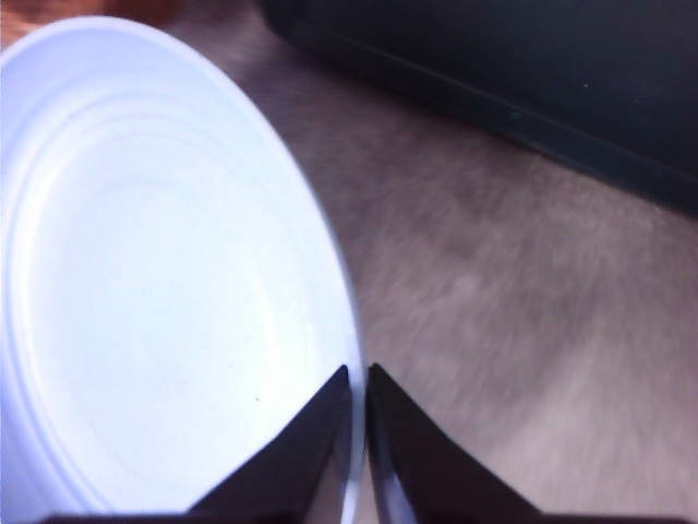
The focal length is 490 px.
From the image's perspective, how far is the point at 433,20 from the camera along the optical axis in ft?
0.608

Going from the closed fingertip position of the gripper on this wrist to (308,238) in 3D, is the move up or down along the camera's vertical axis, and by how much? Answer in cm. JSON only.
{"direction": "up", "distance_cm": 3.6}

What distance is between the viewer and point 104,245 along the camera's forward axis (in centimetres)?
17.1

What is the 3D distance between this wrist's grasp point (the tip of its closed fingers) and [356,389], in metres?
0.016

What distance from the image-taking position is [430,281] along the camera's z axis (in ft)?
0.629

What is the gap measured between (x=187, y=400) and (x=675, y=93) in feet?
0.598

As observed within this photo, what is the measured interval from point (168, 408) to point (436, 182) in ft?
0.411

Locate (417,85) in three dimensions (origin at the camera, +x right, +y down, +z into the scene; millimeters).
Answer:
(22, -66, 186)

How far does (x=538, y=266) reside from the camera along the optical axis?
17.4 cm

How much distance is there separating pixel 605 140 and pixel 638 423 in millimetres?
94

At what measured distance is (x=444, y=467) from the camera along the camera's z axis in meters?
0.074

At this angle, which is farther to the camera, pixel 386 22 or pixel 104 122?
pixel 386 22

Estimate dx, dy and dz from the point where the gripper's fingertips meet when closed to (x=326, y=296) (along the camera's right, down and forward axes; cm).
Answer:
(-0.9, -2.0, 0.8)

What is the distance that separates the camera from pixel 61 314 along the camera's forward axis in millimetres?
185

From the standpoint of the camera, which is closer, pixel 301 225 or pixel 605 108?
pixel 301 225

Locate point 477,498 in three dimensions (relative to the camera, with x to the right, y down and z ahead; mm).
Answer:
(16, 32, 67)

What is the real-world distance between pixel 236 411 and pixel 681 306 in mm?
143

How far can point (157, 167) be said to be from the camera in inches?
6.05

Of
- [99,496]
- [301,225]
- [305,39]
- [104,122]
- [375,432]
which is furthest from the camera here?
[305,39]

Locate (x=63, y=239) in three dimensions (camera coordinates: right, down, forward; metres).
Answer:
(-0.106, -0.008, 0.179)

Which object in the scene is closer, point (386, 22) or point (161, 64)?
point (161, 64)

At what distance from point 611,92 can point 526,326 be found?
83 mm

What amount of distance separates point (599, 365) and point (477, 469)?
113mm

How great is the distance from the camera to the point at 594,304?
167 millimetres

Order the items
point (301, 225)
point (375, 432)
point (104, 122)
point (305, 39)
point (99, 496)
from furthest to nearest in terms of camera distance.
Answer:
point (305, 39) > point (99, 496) > point (104, 122) > point (301, 225) > point (375, 432)

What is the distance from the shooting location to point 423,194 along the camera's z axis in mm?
192

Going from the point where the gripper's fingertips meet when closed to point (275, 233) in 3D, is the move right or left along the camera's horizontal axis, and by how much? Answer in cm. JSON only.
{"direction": "left", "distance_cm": 2.4}
